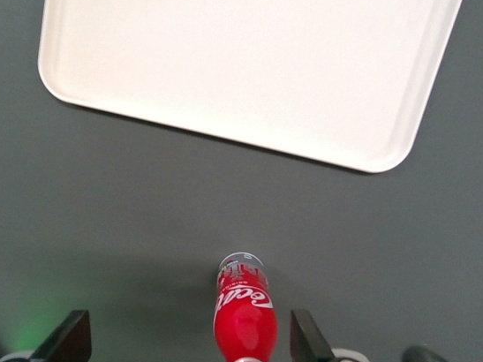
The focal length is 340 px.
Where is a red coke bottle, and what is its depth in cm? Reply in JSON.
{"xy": [244, 317], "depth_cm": 25.1}
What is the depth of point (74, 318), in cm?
13.0
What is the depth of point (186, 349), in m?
0.39
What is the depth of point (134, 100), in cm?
33.4
